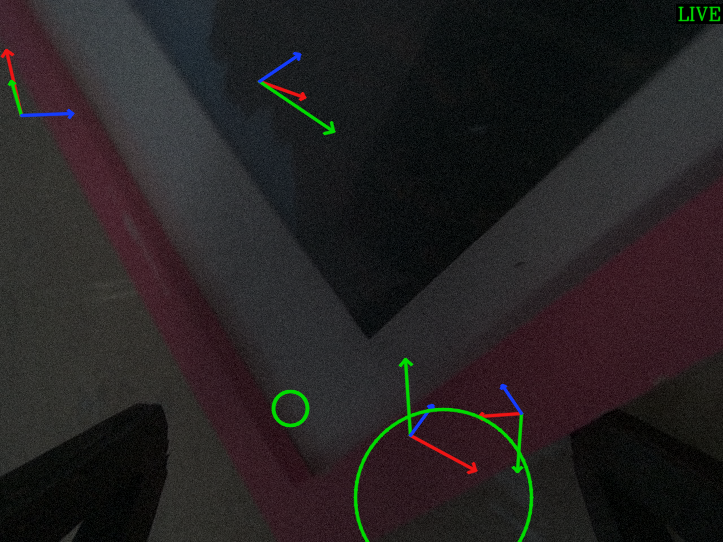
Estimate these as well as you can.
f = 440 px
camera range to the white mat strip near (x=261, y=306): 5.9 inches.
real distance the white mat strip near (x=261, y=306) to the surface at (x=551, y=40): 4.4 inches.
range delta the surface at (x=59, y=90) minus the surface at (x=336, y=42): 3.2 inches.
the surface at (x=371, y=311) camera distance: 4.8 inches.
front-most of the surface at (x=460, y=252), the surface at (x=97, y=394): The surface at (x=460, y=252).
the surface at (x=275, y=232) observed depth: 5.6 inches.
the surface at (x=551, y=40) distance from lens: 3.4 inches.
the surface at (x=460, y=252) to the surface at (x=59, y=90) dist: 8.0 inches.
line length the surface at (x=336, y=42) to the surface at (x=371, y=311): 2.9 inches.
